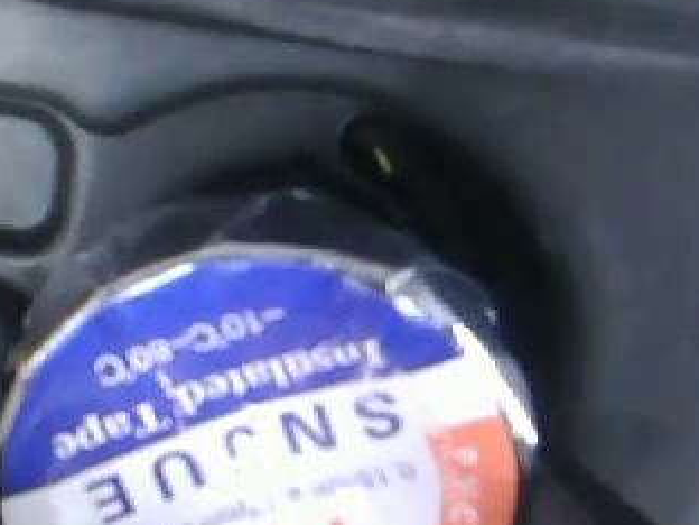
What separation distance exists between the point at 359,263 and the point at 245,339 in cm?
1.3

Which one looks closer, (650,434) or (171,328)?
(171,328)

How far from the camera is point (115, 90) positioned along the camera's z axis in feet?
0.357

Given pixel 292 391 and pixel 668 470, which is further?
pixel 668 470

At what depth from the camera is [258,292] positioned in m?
0.099

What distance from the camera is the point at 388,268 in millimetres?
100

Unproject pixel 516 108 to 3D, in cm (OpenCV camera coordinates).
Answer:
(1.6, -1.5, 11.2)

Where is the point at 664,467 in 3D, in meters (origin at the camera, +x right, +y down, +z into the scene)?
(0.035, 0.023, 0.129)

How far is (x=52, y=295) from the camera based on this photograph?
111 millimetres

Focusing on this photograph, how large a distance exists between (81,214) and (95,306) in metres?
0.034

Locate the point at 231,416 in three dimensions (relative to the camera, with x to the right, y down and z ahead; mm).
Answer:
(-11, 15, 105)

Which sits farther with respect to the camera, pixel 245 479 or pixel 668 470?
pixel 668 470

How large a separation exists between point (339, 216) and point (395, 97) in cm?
1.3

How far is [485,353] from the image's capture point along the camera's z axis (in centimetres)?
10.3

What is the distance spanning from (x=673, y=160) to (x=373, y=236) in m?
0.033

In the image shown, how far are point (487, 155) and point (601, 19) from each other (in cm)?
1.7

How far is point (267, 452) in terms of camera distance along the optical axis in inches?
4.19

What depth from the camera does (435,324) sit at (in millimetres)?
101

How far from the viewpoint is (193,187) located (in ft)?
0.396

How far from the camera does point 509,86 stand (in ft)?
0.365
